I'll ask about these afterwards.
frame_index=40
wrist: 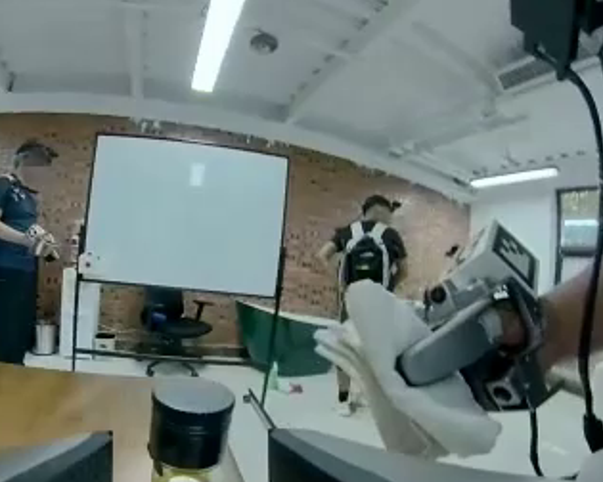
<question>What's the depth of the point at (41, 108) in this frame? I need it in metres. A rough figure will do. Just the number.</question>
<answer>2.2</answer>
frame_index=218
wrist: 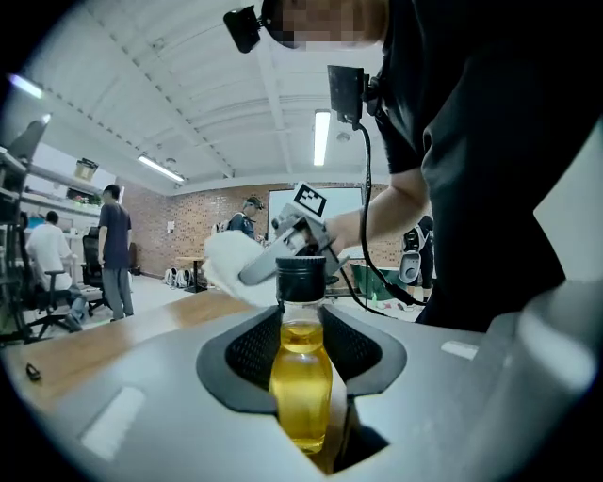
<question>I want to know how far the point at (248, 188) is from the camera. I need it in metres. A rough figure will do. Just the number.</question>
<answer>3.2</answer>
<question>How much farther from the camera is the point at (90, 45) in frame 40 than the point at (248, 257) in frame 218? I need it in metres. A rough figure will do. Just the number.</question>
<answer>1.8</answer>
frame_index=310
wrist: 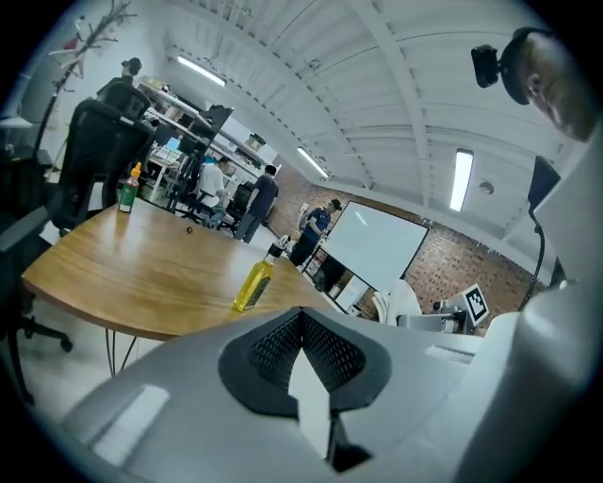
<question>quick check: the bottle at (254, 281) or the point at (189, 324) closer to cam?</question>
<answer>point at (189, 324)</answer>
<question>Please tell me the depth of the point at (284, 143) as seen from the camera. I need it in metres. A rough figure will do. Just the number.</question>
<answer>3.6</answer>
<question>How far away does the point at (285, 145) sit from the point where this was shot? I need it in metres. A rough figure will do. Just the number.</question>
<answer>3.7</answer>
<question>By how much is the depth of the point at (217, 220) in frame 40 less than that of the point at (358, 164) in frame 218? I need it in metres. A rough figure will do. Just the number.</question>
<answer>1.5</answer>
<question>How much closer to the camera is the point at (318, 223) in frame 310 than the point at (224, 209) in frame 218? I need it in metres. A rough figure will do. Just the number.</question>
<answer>0.8</answer>
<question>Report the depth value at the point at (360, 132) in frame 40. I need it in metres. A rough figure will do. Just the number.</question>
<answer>4.1</answer>
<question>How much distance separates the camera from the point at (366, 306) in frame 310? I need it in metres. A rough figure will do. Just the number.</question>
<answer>2.6</answer>
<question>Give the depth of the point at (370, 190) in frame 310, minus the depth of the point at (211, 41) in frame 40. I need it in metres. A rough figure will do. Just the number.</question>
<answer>1.7</answer>
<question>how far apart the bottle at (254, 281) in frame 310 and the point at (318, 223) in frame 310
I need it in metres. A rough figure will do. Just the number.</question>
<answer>2.1</answer>
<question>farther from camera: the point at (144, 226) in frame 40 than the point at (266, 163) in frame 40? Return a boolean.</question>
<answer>False</answer>
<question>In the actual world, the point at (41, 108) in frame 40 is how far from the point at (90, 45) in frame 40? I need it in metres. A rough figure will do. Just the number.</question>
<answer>0.9</answer>
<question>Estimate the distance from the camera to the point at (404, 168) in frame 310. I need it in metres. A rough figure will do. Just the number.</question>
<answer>2.2</answer>
